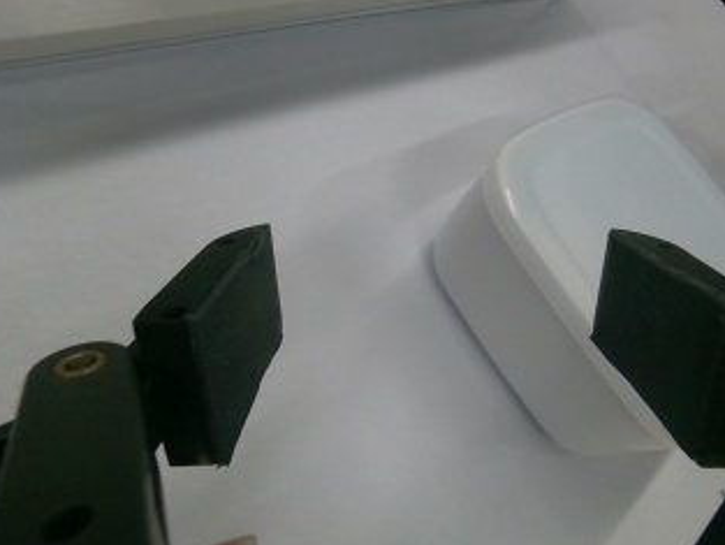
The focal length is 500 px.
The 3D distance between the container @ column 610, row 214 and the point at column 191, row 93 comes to seventeen centimetres.
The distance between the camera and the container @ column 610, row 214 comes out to seventeen centimetres.
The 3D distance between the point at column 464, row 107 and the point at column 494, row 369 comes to fourteen centimetres.
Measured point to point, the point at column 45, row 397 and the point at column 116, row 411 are one centimetre apart.
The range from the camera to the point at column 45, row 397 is seven centimetres.
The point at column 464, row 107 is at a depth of twenty-seven centimetres.
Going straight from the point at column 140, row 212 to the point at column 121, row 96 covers five centimetres.
